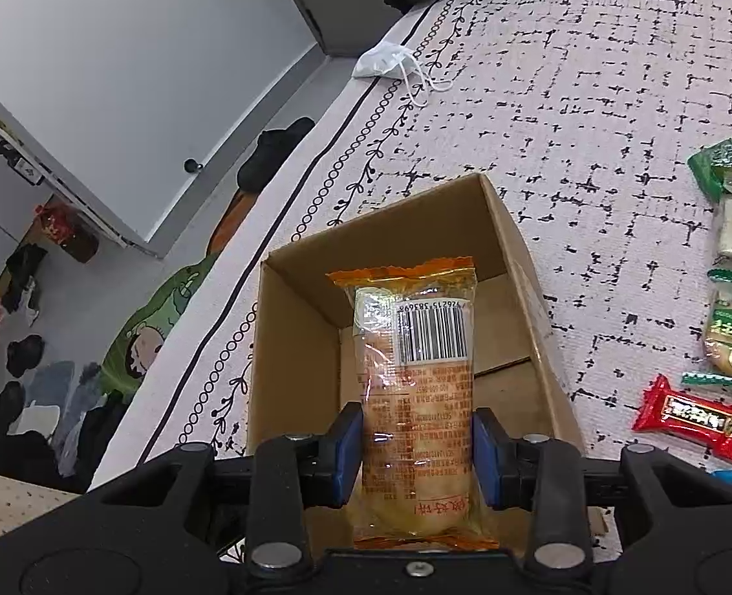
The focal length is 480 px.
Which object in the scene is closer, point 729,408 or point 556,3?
point 729,408

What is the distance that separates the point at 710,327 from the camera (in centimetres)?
22.0

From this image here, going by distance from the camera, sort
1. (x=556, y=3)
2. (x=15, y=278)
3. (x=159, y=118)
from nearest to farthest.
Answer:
(x=556, y=3), (x=159, y=118), (x=15, y=278)

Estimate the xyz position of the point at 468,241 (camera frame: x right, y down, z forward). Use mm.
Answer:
(64, -35, 296)

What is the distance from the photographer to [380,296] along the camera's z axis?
0.455 ft

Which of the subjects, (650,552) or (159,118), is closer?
(650,552)

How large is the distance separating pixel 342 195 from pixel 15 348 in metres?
1.627

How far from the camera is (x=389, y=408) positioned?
0.130 metres

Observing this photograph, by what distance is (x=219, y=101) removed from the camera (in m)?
1.364

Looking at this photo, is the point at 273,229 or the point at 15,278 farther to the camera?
the point at 15,278

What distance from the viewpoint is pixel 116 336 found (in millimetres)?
1294

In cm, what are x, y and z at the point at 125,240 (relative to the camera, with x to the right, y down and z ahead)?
(-81.4, -18.9, 147.3)

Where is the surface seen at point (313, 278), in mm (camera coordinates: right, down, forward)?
(-35, -13, 322)

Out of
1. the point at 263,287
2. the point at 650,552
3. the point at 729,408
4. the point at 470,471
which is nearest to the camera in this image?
the point at 650,552

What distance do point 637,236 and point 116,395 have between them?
1.137m

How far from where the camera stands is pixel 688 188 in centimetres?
28.6

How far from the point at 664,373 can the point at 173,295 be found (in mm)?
1224

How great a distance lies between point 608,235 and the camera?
302 mm

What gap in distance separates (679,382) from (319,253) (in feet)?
0.762

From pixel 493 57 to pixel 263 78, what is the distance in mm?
1203

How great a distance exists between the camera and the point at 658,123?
324 mm

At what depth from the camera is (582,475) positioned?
0.076 m

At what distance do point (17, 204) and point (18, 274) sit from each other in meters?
0.374
